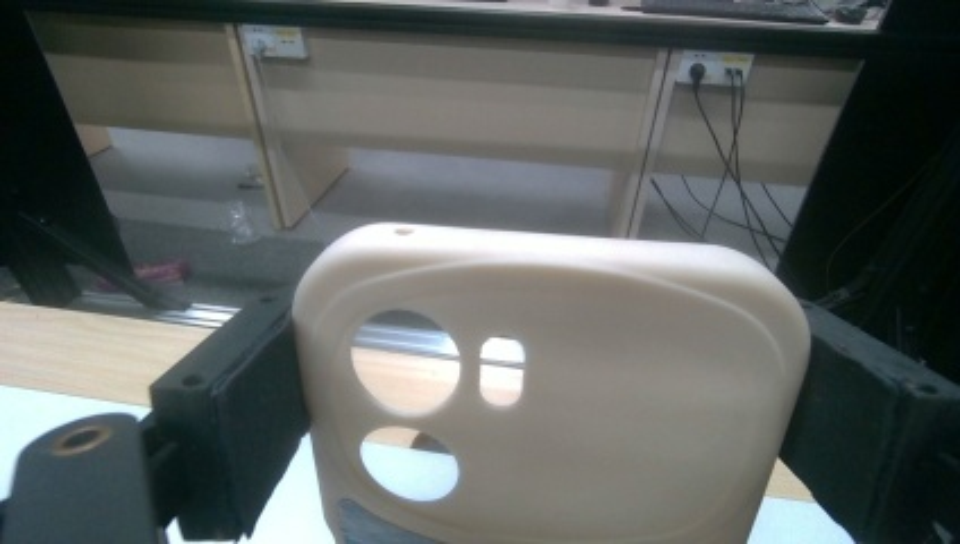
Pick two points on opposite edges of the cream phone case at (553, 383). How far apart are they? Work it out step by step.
Real size ≈ 8.0 cm
Edge pixels: (304, 383), (800, 383)
Apparent size = 800 - 304 = 496 px
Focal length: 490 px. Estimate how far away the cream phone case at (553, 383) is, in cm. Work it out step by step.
Distance from the camera = focal length · real size / apparent size = 490 · 8.0 / 496 = 7.9 cm
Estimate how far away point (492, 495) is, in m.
0.085
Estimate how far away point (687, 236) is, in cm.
175.9
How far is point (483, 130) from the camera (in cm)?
146.6
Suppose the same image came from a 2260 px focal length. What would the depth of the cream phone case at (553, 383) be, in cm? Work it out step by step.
Distance from the camera = focal length · real size / apparent size = 2260 · 8.0 / 496 = 36.5 cm
